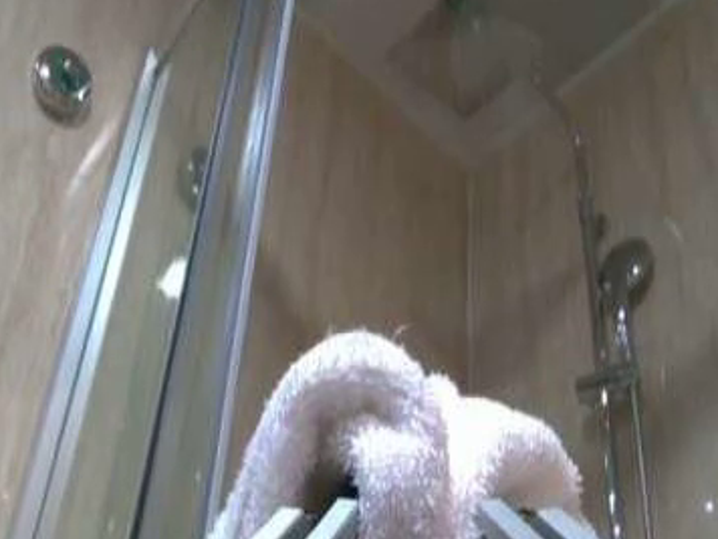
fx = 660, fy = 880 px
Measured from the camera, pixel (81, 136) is 1.090m away.
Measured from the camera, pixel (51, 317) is 0.965m away.
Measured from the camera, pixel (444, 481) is 0.172m away.
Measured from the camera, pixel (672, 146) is 1.287m away.
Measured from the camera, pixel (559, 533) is 0.154m away.
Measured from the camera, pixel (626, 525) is 1.073m away.
